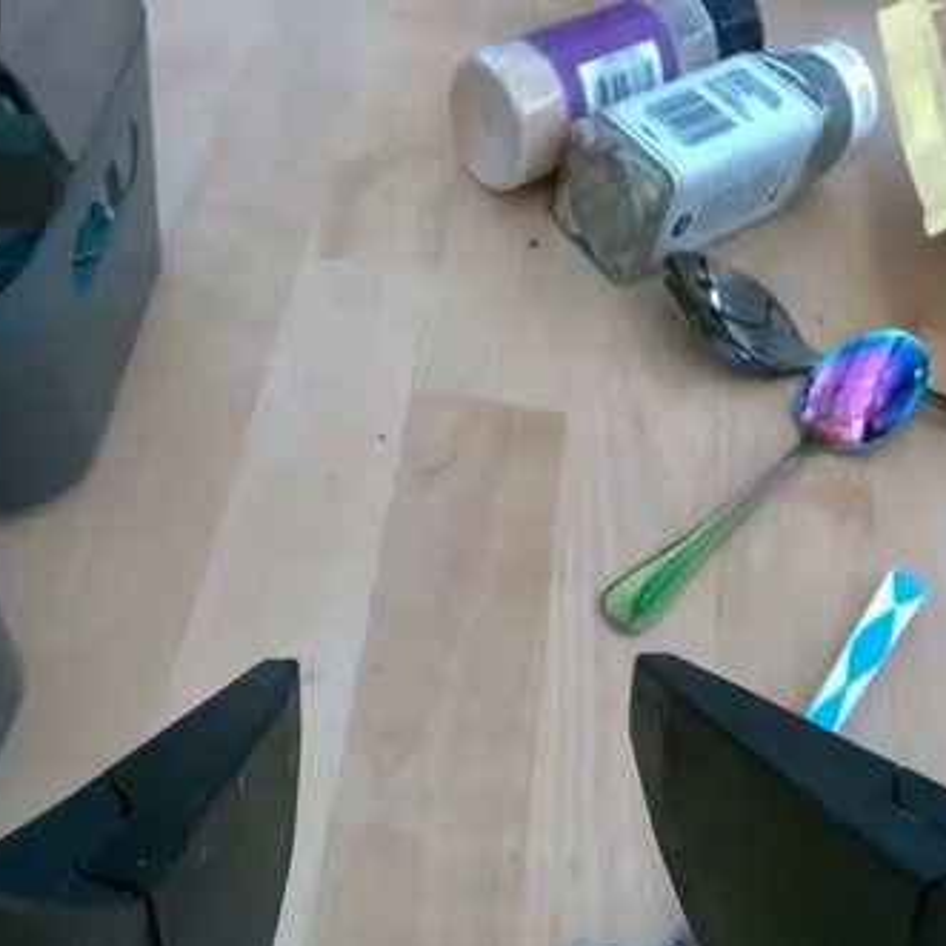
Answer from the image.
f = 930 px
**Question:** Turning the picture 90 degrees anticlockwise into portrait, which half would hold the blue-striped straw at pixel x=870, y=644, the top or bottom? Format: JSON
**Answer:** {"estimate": "top"}

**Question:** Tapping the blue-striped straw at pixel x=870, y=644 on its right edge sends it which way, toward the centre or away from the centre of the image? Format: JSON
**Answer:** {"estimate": "toward the centre"}

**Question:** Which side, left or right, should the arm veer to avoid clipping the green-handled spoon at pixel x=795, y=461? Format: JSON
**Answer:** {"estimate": "left"}

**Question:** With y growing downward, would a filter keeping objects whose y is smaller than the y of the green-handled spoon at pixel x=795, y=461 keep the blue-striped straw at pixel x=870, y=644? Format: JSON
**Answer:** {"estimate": "no"}

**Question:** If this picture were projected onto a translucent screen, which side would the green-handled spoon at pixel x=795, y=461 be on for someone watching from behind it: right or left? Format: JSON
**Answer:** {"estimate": "left"}

